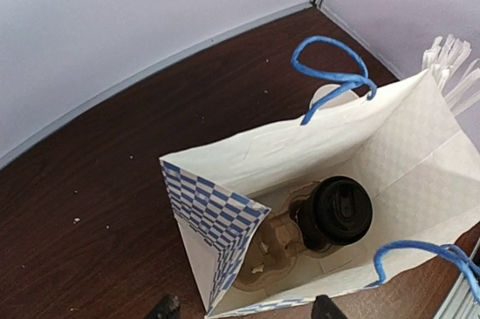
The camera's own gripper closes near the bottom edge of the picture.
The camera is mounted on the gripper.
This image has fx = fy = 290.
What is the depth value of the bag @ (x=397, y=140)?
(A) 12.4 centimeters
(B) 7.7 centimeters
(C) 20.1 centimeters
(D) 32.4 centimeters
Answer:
D
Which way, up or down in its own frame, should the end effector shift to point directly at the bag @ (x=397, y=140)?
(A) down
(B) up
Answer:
A
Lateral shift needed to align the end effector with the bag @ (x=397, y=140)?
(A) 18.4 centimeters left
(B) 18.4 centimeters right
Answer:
B
